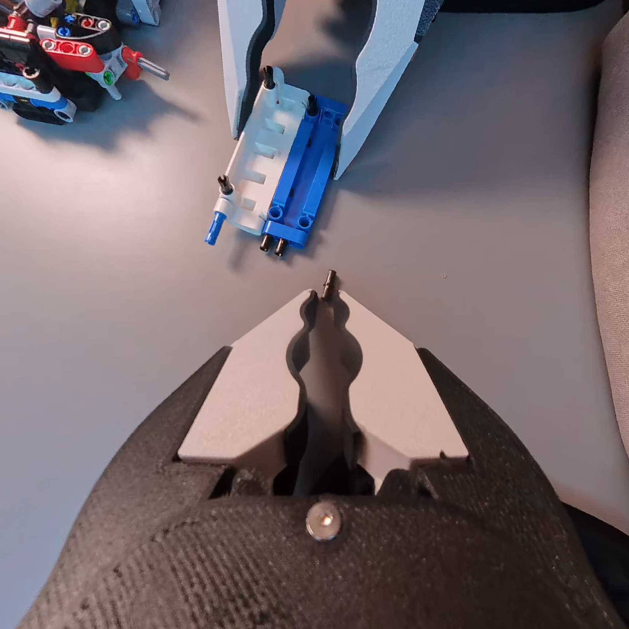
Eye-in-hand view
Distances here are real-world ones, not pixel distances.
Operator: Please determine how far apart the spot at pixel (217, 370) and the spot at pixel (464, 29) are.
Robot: 26.0 cm
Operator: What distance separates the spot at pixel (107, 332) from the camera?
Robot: 14.9 cm
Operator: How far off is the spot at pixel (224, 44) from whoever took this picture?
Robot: 13.5 cm
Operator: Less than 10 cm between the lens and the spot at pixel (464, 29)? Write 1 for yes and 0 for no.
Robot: 0
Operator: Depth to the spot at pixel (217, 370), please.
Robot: 8.7 cm
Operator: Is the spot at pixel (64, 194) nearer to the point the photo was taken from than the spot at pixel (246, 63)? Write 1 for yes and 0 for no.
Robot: 0
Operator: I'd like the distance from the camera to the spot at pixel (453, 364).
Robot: 15.3 cm
